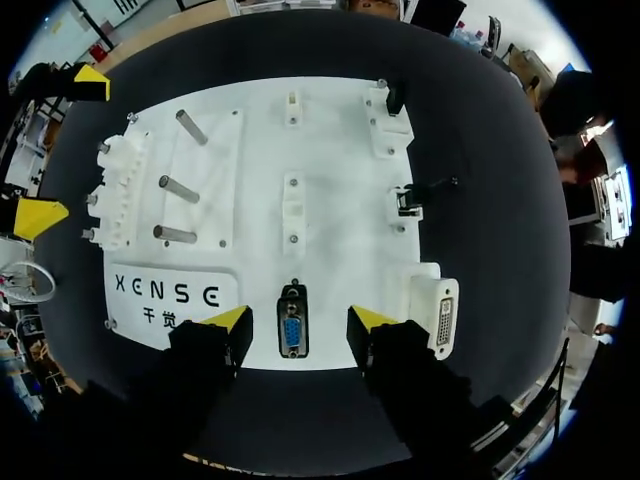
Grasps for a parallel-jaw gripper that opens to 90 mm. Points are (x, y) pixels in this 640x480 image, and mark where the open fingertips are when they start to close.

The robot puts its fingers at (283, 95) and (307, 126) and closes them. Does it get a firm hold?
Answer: Yes

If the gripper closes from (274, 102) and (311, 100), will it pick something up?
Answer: Yes

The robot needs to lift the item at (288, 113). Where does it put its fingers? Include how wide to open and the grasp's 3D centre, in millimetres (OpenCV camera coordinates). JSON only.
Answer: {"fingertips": [[274, 110], [315, 110]], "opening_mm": 35, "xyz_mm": [-11, -104, 156]}

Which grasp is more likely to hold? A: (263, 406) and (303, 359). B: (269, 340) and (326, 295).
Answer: B

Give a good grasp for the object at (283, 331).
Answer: [[264, 316], [324, 314]]

